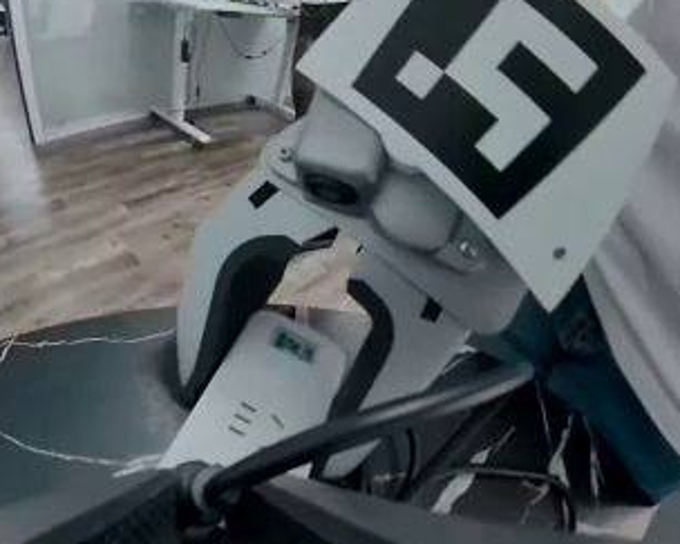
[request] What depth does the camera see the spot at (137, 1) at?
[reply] Maybe 135.8 centimetres.
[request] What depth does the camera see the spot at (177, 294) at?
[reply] Maybe 105.1 centimetres.
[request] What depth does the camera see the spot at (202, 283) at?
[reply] Maybe 13.3 centimetres.
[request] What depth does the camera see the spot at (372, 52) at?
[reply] Maybe 8.1 centimetres.
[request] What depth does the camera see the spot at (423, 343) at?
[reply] Maybe 12.0 centimetres.
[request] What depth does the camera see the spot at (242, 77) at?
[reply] Maybe 219.4 centimetres.
